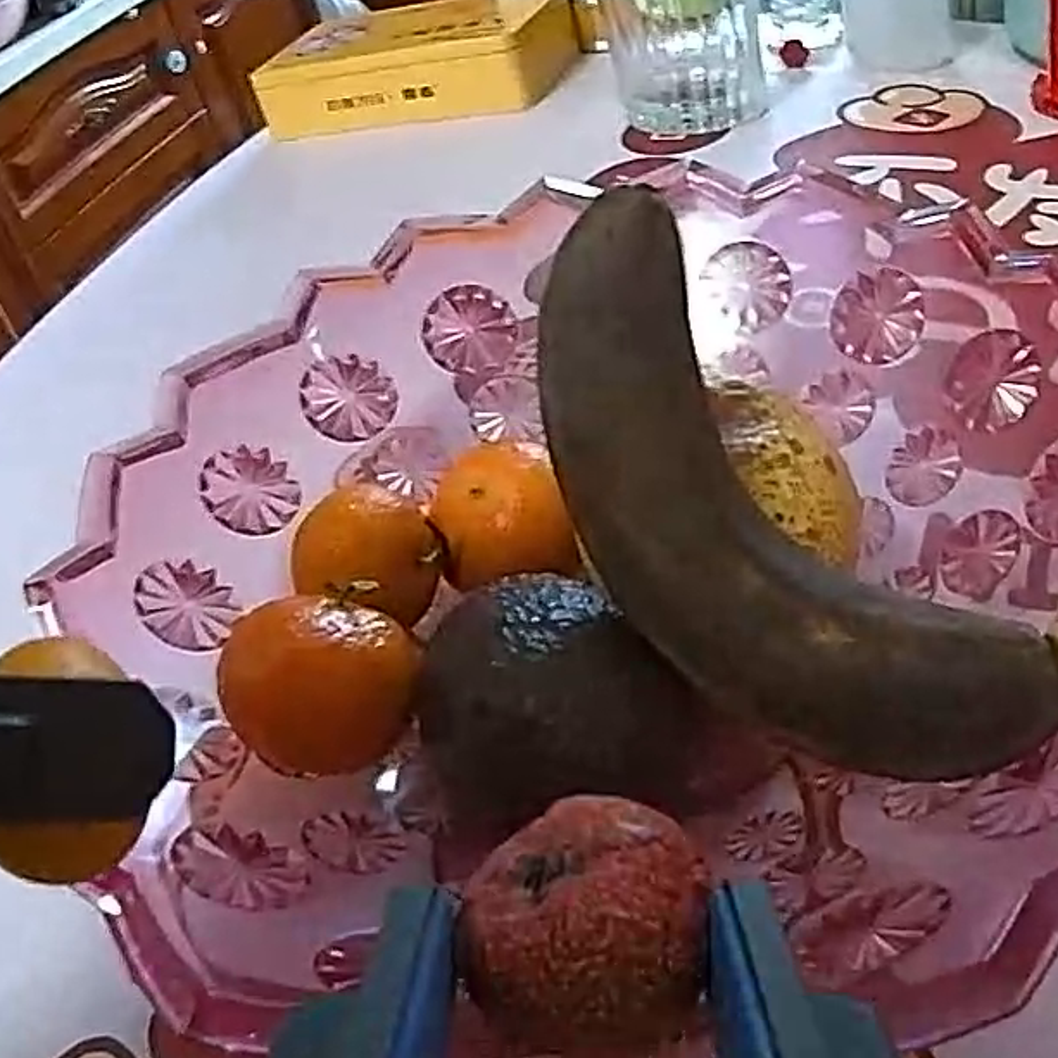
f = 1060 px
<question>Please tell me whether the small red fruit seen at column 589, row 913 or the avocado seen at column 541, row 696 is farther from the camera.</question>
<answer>avocado</answer>
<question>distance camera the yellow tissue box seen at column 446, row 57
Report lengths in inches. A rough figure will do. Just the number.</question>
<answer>21</answer>
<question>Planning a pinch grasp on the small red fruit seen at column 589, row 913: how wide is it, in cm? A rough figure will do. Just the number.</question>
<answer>3</answer>
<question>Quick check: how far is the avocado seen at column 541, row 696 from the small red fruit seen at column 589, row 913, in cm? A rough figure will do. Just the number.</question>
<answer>9</answer>
